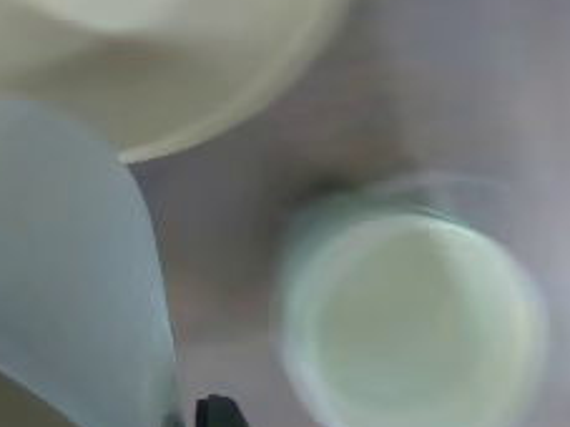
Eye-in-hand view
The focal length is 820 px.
farther from lens, point (222,360) or point (139,99) - point (222,360)
viewer distance to point (513,320) - 0.266 m
dist point (219,43) to point (513,320) - 0.143 m
point (21,28) distance from viewpoint - 0.310 m
deeper object, point (325,337) vs point (219,43) - point (219,43)
depth to point (121,149) - 0.284 m
3D distance between point (139,99) and point (121,149) - 0.030 m
